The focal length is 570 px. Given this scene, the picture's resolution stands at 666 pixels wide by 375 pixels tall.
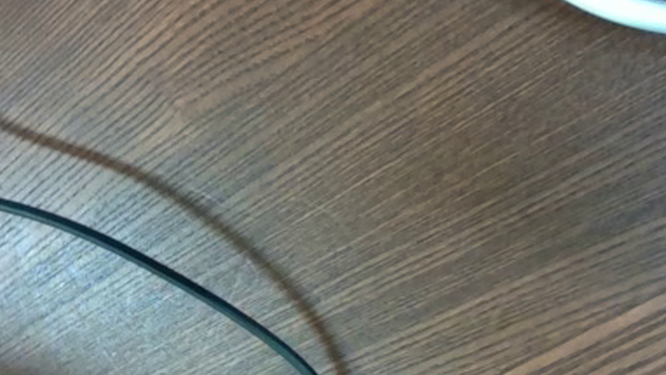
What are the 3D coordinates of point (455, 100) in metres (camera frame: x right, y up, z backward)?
(0.036, 0.026, -0.173)

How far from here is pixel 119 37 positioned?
19.1 cm

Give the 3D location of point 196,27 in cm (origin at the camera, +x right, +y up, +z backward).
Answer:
(-4.5, 5.2, -18.5)

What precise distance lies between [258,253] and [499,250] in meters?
0.077

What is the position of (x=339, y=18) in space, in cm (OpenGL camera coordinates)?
(0.2, 5.1, -17.7)

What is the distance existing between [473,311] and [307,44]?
9.8cm

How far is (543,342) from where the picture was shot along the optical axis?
0.577 feet

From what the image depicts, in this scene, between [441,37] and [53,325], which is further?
[53,325]

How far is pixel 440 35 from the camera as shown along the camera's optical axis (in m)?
0.172

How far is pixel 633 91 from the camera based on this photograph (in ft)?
0.538

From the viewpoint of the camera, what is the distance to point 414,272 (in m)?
0.181

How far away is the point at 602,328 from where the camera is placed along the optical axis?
172 millimetres

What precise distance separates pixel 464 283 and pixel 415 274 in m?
0.015

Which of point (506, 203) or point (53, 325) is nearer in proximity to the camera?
point (506, 203)

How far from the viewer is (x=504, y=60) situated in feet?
0.555

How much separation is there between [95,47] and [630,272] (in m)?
0.185

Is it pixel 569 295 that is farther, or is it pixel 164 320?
pixel 164 320

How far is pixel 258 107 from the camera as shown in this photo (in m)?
0.184

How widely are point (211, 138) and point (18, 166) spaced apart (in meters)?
0.078

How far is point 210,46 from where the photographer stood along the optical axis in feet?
0.607

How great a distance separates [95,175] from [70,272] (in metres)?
0.039
